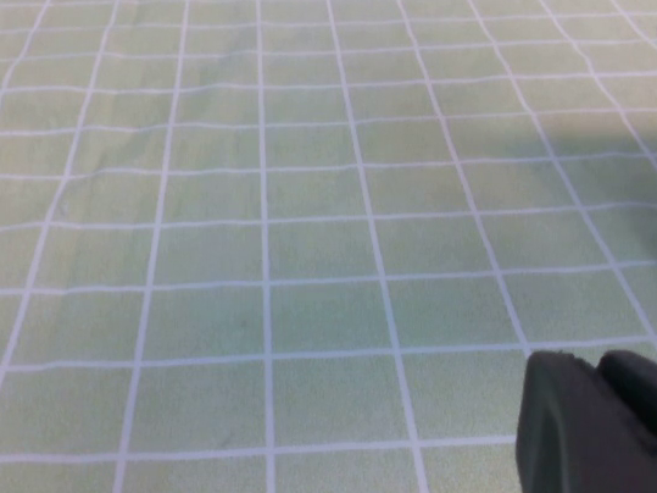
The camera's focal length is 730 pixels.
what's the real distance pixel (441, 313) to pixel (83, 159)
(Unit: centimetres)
~21.4 cm
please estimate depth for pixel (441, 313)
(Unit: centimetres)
~30.5 cm
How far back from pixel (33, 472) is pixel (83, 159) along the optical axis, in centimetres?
~14.4 cm
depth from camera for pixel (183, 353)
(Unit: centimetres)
~29.1 cm
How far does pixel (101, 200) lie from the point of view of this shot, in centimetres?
~36.7 cm
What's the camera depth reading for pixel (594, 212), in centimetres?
~35.1 cm
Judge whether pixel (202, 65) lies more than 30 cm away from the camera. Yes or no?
yes
